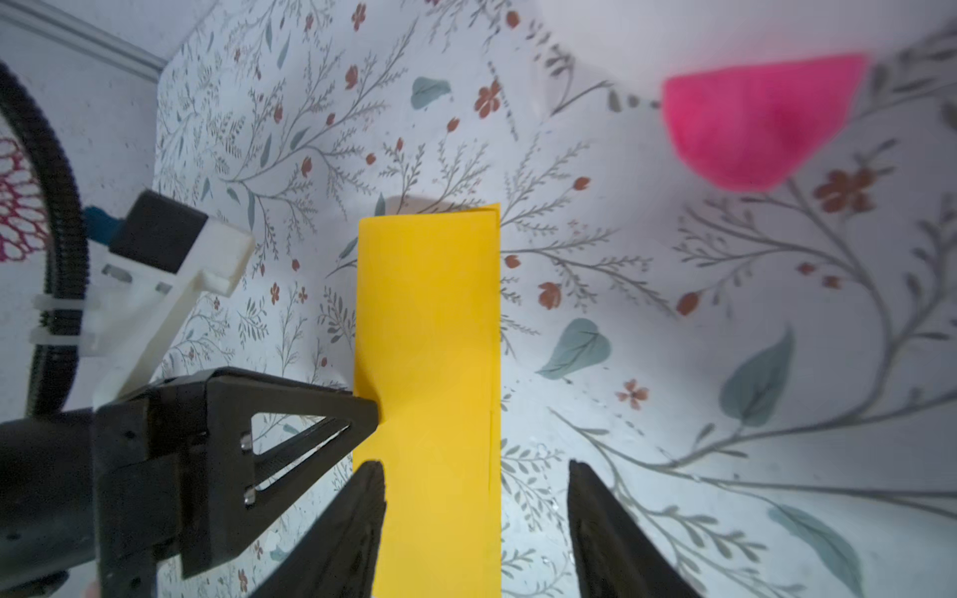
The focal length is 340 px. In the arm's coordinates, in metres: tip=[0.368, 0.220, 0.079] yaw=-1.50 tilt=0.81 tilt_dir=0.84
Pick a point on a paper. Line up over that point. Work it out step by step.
Paper: at (430, 337)
Where the gripper would land: (558, 424)
Offset right in the picture: about -0.069 m
Offset up in the picture: about 0.034 m
Picture right, in the arm's axes = (cos(yaw), sin(yaw)) = (cos(-1.50), sin(-1.50)) = (0.071, -0.997)
Picture up, in the arm's axes = (-sin(yaw), cos(yaw)) = (0.997, 0.071)
Move = offset right * picture right + offset up * picture up = -0.069 * (0.071, -0.997) + 0.034 * (0.997, 0.071) = (0.029, 0.071) m
Target = tip + move = (0.368, 0.220) + (0.029, 0.071) = (0.397, 0.291) m
Distance to move = sqrt(0.029^2 + 0.071^2) = 0.077 m
Lined up already (within 0.02 m)? 0.077 >= 0.02, so no
